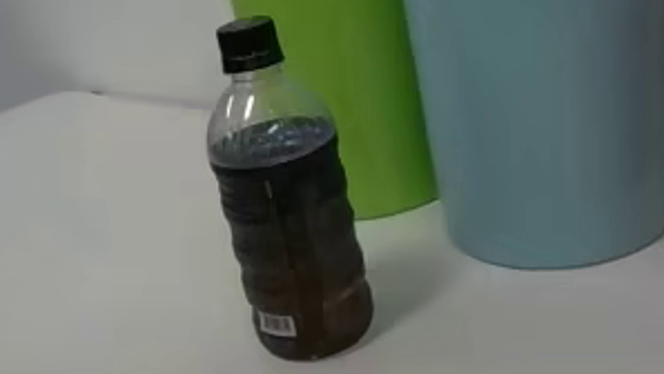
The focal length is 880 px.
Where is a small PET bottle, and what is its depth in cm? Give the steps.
Position in the image: (288, 205)
Opposite edges: (245, 19), (318, 359)
Size in the image = √((318 − 245)² + (359 − 19)²) = 348 px
Physical size ≈ 18.5 cm
Depth = focal length × physical size ÷ size in the image = 880 × 18.5 ÷ 348 = 46.8 cm
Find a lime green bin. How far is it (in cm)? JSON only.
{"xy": [324, 32], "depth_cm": 56.6}
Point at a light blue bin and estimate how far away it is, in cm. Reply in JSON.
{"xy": [542, 54], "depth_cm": 46.3}
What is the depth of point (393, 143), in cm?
60.9
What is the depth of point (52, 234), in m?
0.719
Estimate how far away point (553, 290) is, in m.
0.503
